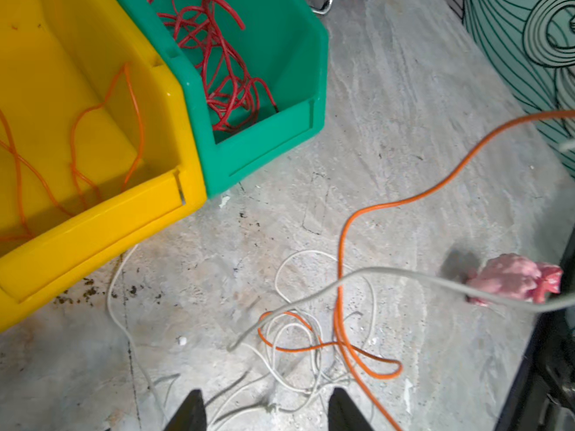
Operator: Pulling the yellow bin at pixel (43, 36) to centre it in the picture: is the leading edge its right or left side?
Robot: right
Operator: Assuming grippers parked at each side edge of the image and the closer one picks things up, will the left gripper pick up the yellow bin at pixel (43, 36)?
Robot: yes
